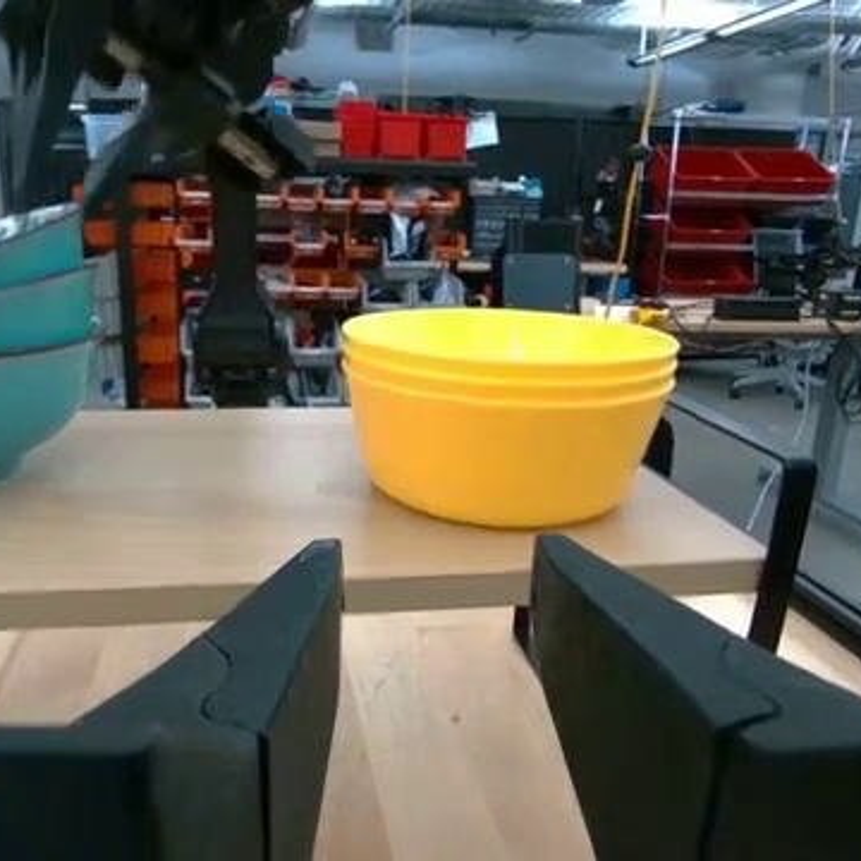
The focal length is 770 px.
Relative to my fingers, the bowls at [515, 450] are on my right.
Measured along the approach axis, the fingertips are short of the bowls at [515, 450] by 13.4 centimeters.
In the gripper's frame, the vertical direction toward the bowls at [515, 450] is down.
